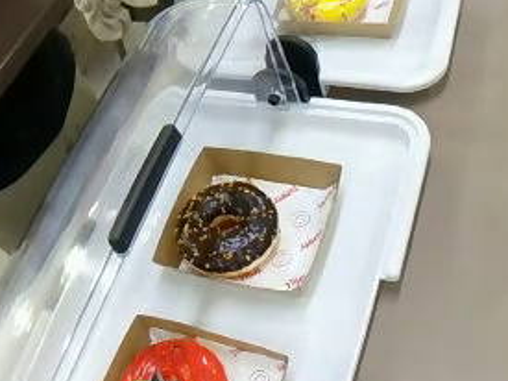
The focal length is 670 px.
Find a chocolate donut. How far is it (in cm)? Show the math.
Location: (228, 228)
Endpoints: (178, 229), (278, 229)
Apparent span = 278 - 178 = 100 px
Physical span: about 9.0 cm
Distance from the camera = focal length * physical span / apparent span = 670 * 9.0 / 100 = 60.3 cm
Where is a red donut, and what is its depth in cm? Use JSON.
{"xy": [187, 365], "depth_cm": 50.8}
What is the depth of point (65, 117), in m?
0.95
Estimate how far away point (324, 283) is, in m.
0.56
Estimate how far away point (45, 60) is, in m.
0.87
